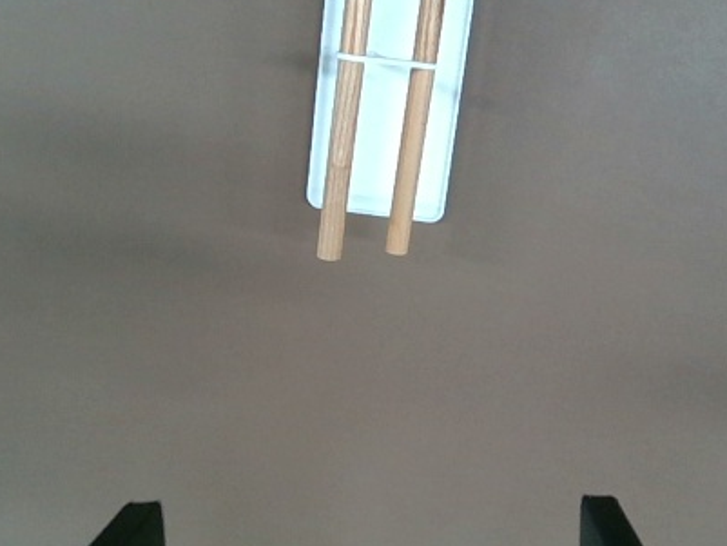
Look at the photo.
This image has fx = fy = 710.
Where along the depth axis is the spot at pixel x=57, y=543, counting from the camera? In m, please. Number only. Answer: 0.655
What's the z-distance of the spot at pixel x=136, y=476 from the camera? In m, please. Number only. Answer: 0.629
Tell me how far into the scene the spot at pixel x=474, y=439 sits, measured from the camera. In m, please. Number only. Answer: 0.599
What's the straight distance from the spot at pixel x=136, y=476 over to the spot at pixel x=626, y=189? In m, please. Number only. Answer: 0.475
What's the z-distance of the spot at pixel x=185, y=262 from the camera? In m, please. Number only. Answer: 0.568
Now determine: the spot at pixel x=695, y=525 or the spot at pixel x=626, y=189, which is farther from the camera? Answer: spot at pixel x=695, y=525
